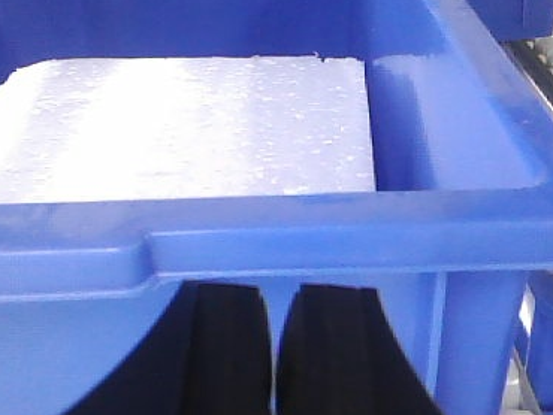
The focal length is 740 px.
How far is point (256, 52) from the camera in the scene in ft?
2.024

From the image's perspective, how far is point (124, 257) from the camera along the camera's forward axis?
0.564 feet

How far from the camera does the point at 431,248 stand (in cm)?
18.0

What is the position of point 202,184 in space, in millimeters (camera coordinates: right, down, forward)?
(-38, -12, 373)

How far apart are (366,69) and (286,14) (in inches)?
4.99

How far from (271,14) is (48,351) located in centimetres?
43.9

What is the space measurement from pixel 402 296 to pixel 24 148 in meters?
0.278

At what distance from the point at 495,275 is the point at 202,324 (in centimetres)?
12.4

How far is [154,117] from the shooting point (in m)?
0.441

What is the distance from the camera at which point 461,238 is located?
7.05 inches

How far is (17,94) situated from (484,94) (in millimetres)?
341

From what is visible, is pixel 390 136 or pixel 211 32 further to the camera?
pixel 211 32

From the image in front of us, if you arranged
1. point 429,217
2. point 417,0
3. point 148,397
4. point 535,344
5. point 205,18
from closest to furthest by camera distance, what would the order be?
point 148,397, point 429,217, point 417,0, point 205,18, point 535,344

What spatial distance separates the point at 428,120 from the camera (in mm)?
313

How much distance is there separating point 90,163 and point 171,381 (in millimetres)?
324

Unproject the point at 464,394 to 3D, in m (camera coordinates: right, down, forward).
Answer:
(0.059, 0.058, 0.237)

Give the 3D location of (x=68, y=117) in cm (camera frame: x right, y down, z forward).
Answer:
(-12.7, -5.5, 44.5)

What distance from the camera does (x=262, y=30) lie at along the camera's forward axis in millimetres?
605

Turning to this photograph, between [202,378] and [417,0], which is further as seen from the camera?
[417,0]

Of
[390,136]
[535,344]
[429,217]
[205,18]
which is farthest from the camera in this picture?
[535,344]

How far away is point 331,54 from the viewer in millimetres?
617

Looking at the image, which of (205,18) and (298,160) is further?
(205,18)

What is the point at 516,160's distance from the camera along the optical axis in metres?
0.206
